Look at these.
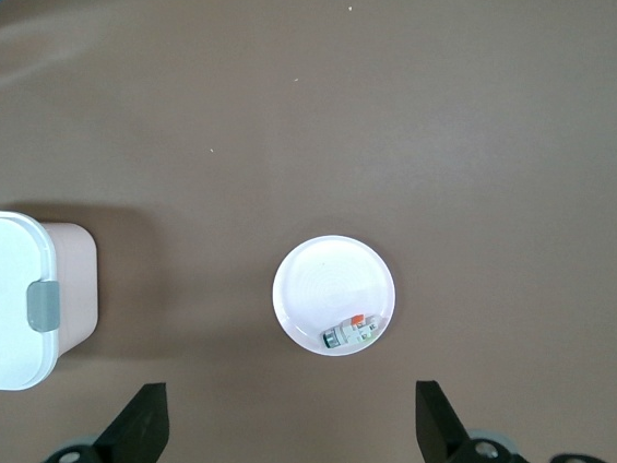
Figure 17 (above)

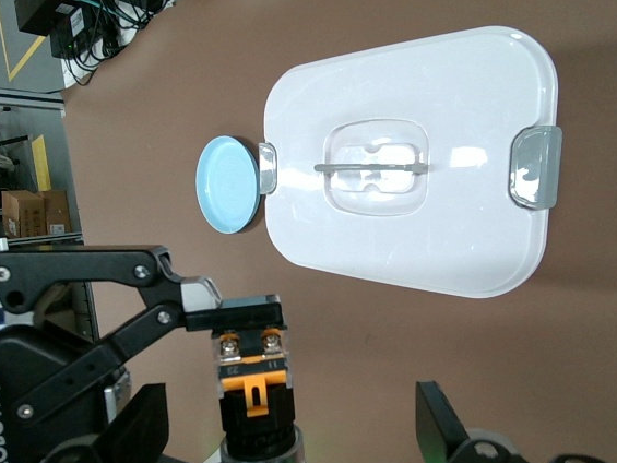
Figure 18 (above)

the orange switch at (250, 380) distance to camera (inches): 7
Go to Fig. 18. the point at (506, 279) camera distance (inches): 14
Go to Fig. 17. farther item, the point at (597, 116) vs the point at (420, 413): point at (597, 116)
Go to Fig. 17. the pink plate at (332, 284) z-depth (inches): 25
